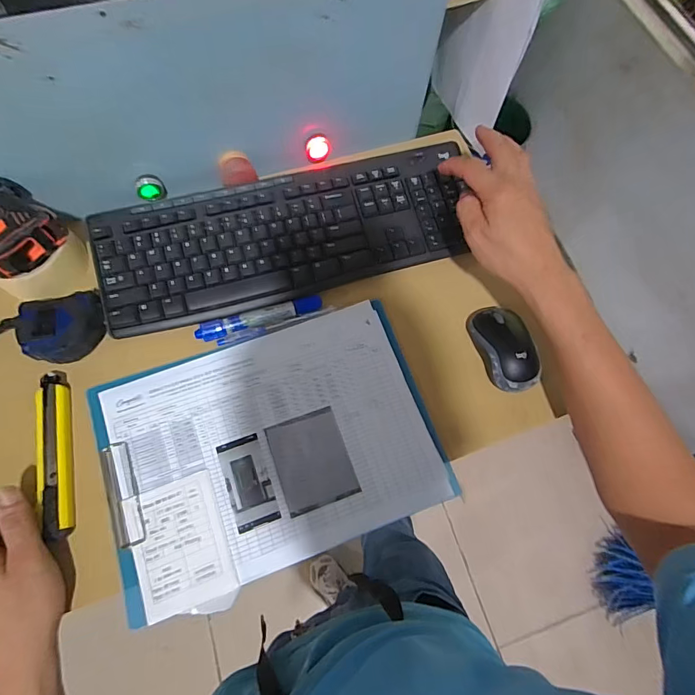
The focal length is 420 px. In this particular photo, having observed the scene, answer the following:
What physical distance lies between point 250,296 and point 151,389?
0.456 feet

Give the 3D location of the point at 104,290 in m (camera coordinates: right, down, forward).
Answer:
(-0.253, -0.059, 0.437)

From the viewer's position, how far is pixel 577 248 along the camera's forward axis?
1571mm

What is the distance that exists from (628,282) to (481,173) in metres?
1.27

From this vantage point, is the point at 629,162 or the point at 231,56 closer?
the point at 231,56

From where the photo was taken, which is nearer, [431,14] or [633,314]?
[431,14]

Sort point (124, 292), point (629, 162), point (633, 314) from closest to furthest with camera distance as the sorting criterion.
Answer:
point (124, 292)
point (629, 162)
point (633, 314)

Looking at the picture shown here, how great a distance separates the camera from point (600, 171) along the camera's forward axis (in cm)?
138.3

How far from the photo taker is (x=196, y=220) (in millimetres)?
460

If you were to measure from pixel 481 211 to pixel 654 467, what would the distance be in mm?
267

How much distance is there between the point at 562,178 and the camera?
1542 mm

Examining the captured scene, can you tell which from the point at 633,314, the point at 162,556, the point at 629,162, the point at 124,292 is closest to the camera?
the point at 162,556

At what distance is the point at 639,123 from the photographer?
1205 millimetres

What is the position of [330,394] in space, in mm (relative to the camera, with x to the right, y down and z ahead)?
(-18, 49, 440)

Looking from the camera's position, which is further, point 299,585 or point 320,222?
point 299,585

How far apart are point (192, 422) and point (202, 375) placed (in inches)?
1.92

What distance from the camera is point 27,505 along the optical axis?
365mm

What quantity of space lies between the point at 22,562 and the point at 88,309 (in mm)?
228

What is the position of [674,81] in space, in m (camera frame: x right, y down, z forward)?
(0.838, -0.681, 1.075)

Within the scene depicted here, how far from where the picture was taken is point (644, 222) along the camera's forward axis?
50.33 inches

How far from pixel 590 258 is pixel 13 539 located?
172.1 centimetres

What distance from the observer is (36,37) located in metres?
0.32

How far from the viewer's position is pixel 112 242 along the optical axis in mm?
446
